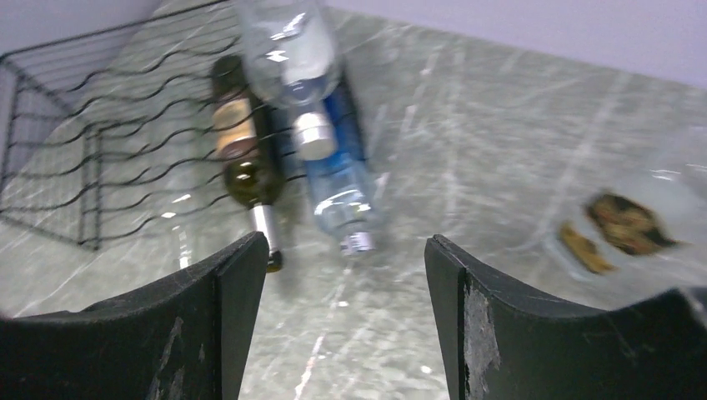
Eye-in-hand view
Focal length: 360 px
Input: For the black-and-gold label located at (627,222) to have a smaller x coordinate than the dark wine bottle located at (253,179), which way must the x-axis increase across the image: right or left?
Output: left
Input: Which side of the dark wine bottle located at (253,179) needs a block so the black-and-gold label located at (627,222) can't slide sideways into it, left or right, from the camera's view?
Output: right
